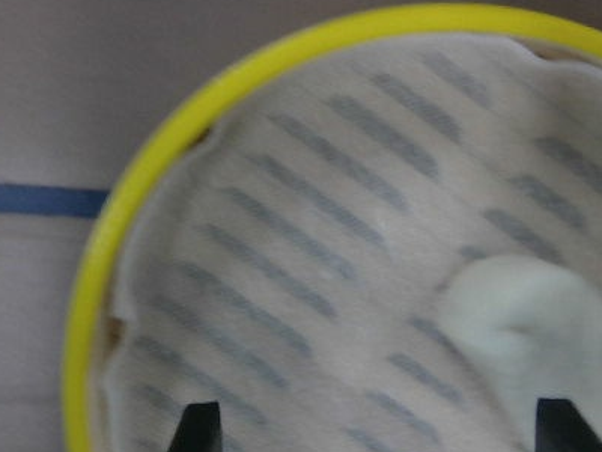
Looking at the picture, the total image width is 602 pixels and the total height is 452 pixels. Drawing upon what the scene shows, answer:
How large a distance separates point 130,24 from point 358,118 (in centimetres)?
8.8

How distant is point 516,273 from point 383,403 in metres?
0.060

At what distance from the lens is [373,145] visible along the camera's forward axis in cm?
21.5

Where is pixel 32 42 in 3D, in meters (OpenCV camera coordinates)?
(-0.092, -0.063, 0.238)

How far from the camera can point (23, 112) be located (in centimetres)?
24.1

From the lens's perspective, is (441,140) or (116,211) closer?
(116,211)

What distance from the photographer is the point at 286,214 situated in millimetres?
218

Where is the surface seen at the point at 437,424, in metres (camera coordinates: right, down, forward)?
(0.044, 0.064, 0.229)

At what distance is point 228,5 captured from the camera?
0.237 meters

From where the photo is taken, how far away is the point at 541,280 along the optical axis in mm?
223

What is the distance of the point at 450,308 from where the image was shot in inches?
8.82

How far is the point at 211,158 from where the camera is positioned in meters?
0.215

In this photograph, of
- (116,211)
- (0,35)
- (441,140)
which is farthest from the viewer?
(0,35)

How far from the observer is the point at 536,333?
0.226 m

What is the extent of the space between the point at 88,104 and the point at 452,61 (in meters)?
0.124

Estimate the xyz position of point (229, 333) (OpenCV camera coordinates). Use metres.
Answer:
(-0.022, 0.034, 0.223)

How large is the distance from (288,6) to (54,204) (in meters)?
0.106

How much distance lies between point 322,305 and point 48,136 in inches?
4.37

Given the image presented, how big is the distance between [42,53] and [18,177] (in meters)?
0.043

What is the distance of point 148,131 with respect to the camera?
9.54 inches

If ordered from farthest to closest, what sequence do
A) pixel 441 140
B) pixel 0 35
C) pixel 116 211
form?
1. pixel 0 35
2. pixel 441 140
3. pixel 116 211

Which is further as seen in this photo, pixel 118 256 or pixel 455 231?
pixel 455 231
